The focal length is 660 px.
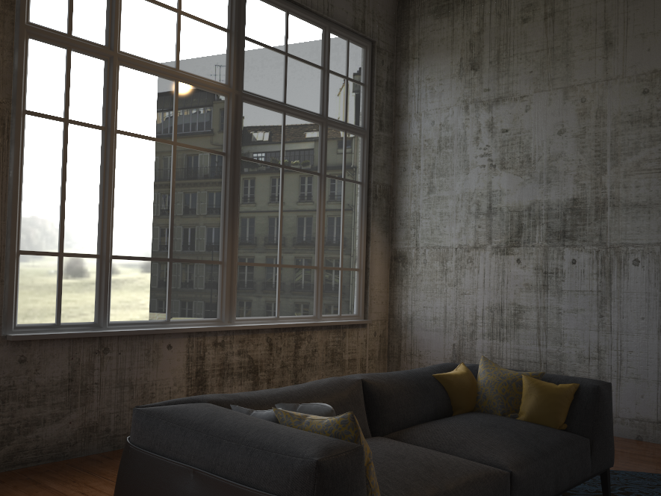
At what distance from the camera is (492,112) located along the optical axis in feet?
24.5

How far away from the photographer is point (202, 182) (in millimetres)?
6146

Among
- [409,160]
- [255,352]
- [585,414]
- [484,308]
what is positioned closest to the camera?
[585,414]

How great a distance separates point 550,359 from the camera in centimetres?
685

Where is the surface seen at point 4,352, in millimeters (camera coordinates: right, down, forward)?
(-2323, 742, 4703)

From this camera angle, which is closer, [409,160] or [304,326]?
[304,326]

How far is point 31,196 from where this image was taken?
494 cm

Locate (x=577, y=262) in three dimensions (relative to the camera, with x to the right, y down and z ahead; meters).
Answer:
(2.52, 0.15, 6.72)

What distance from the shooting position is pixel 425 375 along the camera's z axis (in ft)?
14.5

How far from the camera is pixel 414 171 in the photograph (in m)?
8.09

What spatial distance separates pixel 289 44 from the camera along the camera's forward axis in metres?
7.04

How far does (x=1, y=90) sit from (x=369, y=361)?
492 cm

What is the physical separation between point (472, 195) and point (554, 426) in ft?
12.6

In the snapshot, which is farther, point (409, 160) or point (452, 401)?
point (409, 160)

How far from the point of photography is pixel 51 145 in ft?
16.6

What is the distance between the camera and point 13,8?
479cm

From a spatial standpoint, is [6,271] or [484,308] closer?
[6,271]

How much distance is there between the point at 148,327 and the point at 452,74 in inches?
181

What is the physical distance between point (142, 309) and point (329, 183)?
275 centimetres

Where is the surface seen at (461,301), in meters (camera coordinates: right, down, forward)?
(1.51, 0.61, 7.56)

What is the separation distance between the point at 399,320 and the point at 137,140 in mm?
3939

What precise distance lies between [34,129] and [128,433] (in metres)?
2.52

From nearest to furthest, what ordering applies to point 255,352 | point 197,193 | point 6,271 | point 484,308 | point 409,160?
point 6,271 → point 197,193 → point 255,352 → point 484,308 → point 409,160
